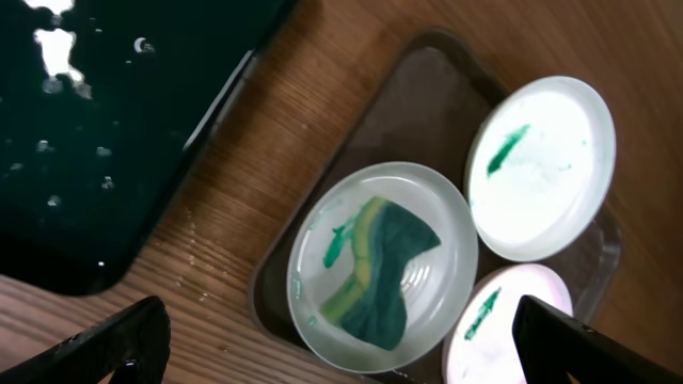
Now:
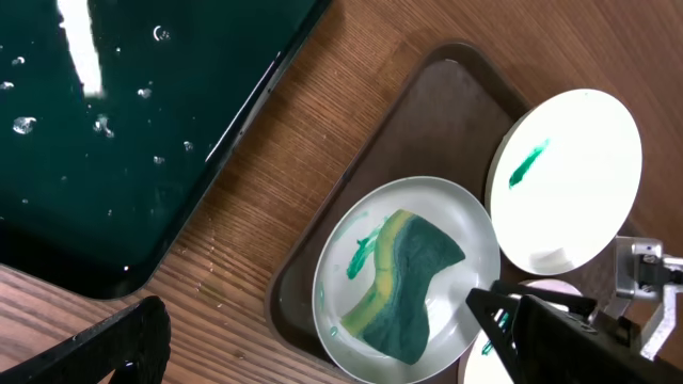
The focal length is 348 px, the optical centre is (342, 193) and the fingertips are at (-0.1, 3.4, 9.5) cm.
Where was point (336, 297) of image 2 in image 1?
[313, 286]
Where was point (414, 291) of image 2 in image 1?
[391, 277]
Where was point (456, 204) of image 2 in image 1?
[432, 190]
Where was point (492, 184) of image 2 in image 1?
[471, 170]
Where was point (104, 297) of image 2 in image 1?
[79, 293]
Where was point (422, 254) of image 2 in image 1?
[397, 241]
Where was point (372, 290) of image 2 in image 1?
[351, 278]
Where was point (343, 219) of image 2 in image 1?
[317, 206]
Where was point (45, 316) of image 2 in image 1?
[18, 315]
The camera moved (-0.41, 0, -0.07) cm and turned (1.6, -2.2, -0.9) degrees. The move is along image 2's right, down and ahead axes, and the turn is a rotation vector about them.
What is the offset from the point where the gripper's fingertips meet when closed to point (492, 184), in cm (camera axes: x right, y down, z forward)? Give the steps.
Match in image 1: (471, 170)
Lens distortion: small
Corrected for the turn = (471, 170) rotated by (-1.6, 2.2, 0.9) degrees = (487, 182)
Shift in x = 487 - 492 = -5 px, too small to triangulate
Depth by eye ≈ 32.0 cm
Right of the camera = (x - centre x) * depth / focal length = (492 - 342) * 32.0 / 348 = 13.8 cm
Down from the camera = (y - centre y) * depth / focal length = (184 - 193) * 32.0 / 348 = -0.8 cm
Offset = (right, down, depth) - fingertips = (13.8, -0.8, 32.0) - (-0.1, 3.4, 9.5) = (13.9, -4.2, 22.5) cm
If I closed now, would that point be between the fingertips? no
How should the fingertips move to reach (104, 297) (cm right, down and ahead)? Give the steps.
Match in image 1: (79, 293)
Lens distortion: small
Corrected for the turn = (79, 293) rotated by (-1.6, 2.2, 0.9) degrees = (96, 297)
Shift in x = 96 - 104 = -8 px, too small to triangulate
Depth by eye ≈ 21.0 cm
Right of the camera ≈ -14.6 cm
Down from the camera ≈ 6.4 cm
Offset = (right, down, depth) - fingertips = (-14.6, 6.4, 21.0) - (-0.1, 3.4, 9.5) = (-14.5, 3.0, 11.5) cm
If I closed now, would that point be between the fingertips? no
